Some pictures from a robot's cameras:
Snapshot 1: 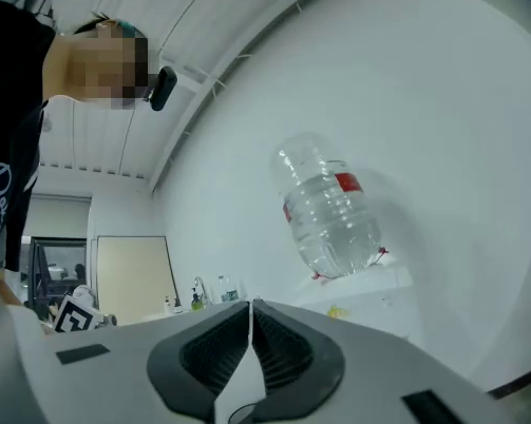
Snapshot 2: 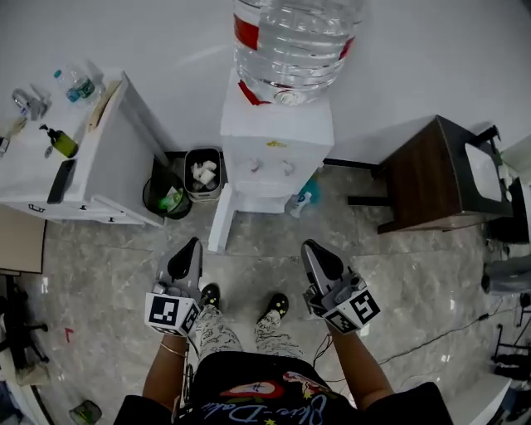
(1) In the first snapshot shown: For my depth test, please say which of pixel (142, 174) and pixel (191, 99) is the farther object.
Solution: Farther: pixel (142, 174)
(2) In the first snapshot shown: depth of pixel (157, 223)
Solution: It's roughly 2.19 metres from the lens.
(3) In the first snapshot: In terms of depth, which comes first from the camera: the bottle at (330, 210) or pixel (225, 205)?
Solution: The closer one is the bottle at (330, 210).
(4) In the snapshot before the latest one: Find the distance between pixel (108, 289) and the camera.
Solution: It's 1.19 metres away.
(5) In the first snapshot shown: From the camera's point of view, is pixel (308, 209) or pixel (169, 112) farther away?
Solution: Probably pixel (169, 112).
